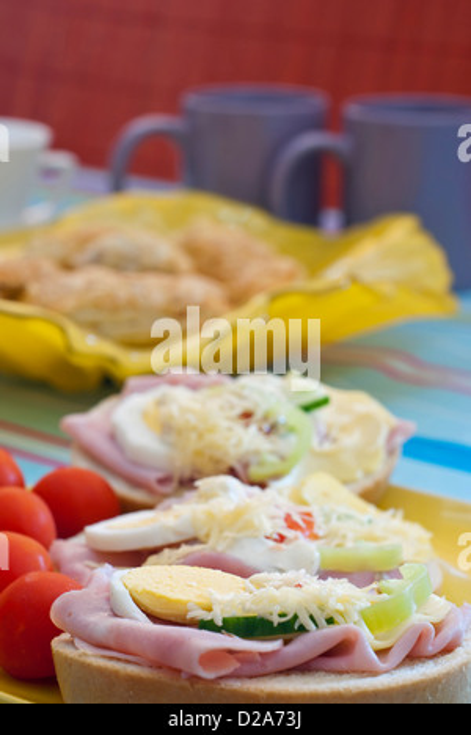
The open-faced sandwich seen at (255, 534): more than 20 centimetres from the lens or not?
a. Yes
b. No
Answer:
a
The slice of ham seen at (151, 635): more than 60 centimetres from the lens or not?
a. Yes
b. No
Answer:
b
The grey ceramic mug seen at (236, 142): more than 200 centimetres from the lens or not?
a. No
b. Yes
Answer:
a
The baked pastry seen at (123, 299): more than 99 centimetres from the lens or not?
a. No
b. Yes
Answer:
a
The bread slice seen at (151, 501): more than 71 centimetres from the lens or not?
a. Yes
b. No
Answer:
b
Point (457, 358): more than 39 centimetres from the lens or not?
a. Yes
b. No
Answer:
a
